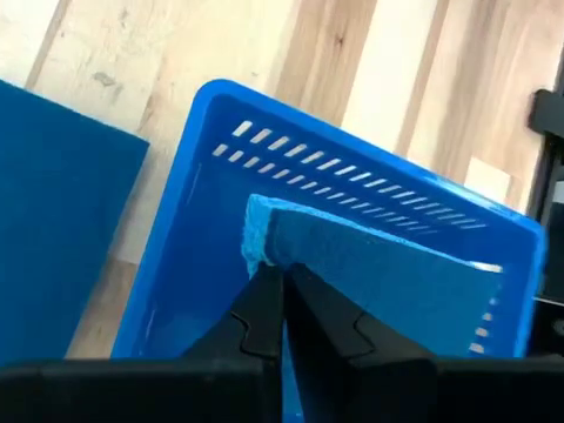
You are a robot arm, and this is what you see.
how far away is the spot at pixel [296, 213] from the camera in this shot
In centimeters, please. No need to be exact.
About 11 cm
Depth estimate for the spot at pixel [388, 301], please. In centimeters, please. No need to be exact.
About 12 cm
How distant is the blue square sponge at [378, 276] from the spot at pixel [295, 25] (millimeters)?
About 128 mm
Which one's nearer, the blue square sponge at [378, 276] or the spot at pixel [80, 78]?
The blue square sponge at [378, 276]
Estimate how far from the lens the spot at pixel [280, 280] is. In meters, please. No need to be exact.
About 0.09 m
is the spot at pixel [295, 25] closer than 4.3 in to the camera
No
